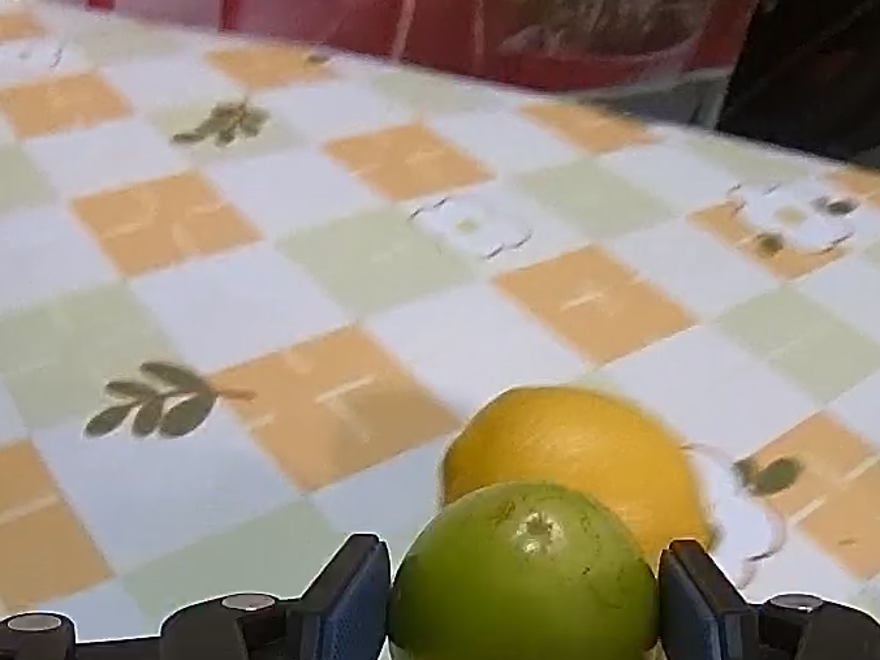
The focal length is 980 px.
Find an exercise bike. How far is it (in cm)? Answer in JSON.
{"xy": [852, 63], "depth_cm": 134.1}
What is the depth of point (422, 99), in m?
0.463
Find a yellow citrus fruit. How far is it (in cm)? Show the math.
Pixel: (599, 445)
Edges: (464, 430), (698, 497)
Size in the image = √((698 − 464)² + (497 − 430)²) = 243 px
Real size ≈ 5.6 cm
Depth = focal length × real size / size in the image = 980 × 5.6 / 243 = 22.6 cm
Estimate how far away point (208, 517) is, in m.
0.241
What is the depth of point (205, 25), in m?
0.832
